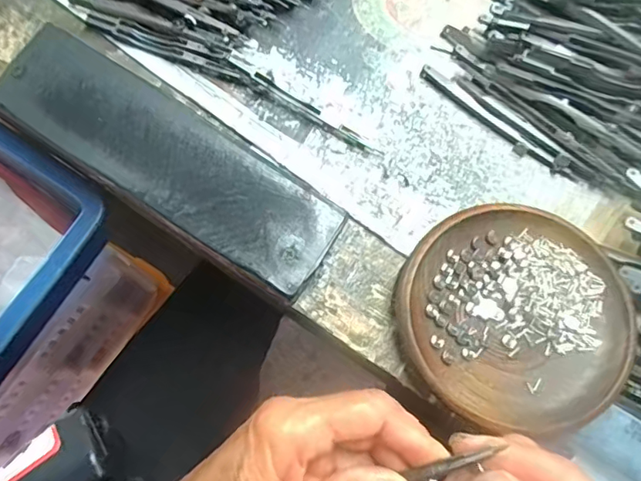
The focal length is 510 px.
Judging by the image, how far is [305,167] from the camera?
297 mm

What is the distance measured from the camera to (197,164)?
0.916 ft

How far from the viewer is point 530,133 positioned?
310 mm

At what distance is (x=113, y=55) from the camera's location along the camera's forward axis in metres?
0.302

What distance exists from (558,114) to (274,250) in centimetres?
17.5

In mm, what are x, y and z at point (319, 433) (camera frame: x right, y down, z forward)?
(-1, 72, 191)

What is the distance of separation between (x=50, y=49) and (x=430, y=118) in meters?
0.228

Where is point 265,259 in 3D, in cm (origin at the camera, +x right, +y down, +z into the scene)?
(-3.0, 1.0, 27.2)

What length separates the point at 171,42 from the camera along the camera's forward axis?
0.298 meters

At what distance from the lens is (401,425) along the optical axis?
201 millimetres

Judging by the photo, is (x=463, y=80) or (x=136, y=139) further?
(x=463, y=80)

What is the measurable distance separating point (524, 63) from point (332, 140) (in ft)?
0.368

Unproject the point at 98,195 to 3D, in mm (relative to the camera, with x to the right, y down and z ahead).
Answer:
(-140, -28, 308)

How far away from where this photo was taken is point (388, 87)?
319 mm

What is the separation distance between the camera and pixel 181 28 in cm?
29.9

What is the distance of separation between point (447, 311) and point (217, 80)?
0.611 feet

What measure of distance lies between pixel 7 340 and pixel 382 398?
23.4 centimetres

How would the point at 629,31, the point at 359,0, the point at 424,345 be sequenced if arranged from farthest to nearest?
1. the point at 359,0
2. the point at 629,31
3. the point at 424,345

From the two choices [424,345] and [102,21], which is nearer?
[424,345]

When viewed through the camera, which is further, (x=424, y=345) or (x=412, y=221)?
(x=412, y=221)

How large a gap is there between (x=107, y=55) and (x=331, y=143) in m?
0.146

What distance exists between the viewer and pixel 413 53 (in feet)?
1.071

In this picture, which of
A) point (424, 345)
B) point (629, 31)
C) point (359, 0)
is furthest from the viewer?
point (359, 0)
